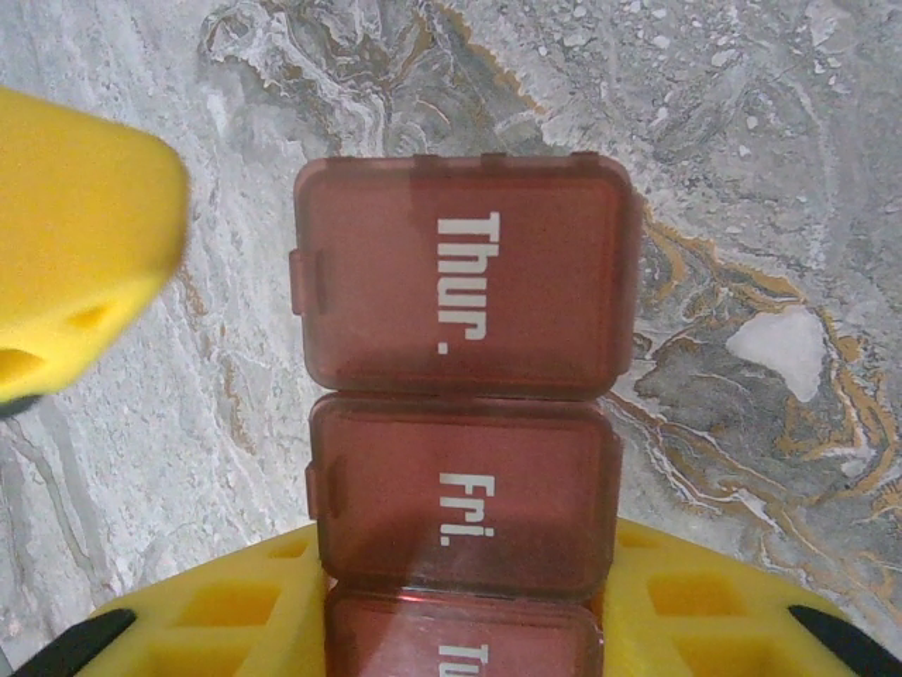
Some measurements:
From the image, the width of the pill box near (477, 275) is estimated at 27 millimeters.
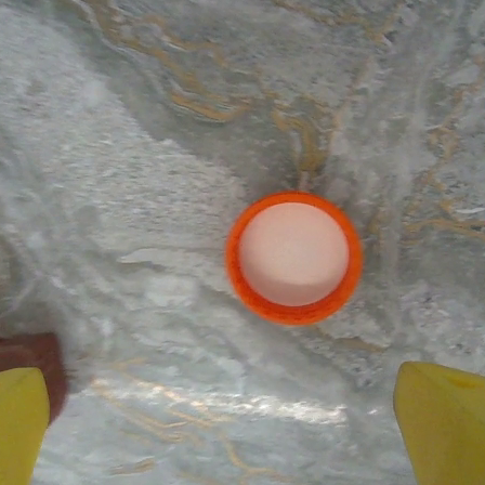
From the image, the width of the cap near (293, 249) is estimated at 51 millimeters.
